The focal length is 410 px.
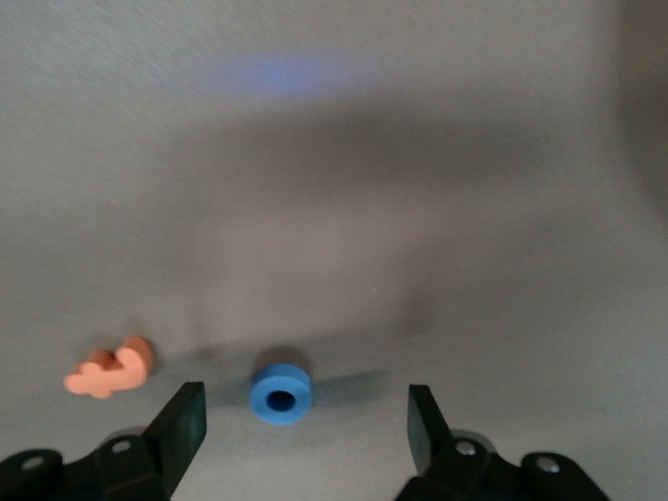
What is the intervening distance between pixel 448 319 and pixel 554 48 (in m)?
0.099

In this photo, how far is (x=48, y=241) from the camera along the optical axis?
0.135 m

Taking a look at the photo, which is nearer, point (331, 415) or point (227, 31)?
point (227, 31)

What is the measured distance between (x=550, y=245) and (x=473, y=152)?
4.8cm

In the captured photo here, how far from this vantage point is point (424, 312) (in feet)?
0.511

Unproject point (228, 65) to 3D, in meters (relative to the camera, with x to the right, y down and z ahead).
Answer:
(-0.032, -0.055, 0.119)

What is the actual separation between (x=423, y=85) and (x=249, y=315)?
0.100 metres

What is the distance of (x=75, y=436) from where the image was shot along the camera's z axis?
0.167 metres

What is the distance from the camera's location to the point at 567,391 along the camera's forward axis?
0.176 meters

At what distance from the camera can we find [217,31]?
0.380ft

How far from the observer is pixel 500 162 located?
136mm

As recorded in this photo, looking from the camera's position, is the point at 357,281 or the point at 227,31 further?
the point at 357,281

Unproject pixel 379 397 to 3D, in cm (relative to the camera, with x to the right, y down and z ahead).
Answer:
(1.8, 6.1, 17.0)

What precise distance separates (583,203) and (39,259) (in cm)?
19.2

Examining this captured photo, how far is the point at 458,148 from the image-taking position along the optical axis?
0.133 meters

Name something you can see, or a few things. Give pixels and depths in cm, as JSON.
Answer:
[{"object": "orange foam letter", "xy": [111, 370], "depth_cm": 14.6}]

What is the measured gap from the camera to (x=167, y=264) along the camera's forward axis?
0.464 ft

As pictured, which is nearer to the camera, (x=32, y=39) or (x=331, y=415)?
(x=32, y=39)
